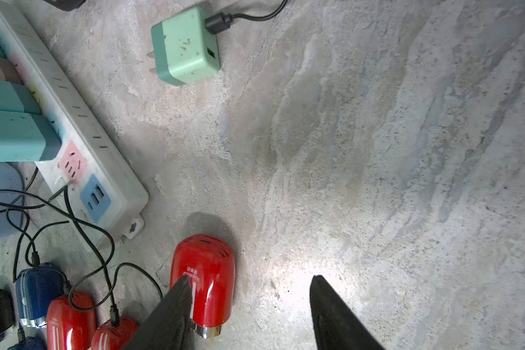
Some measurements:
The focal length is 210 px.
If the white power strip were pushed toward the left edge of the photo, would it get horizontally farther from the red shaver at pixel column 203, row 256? Yes
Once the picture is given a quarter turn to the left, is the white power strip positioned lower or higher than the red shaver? Lower
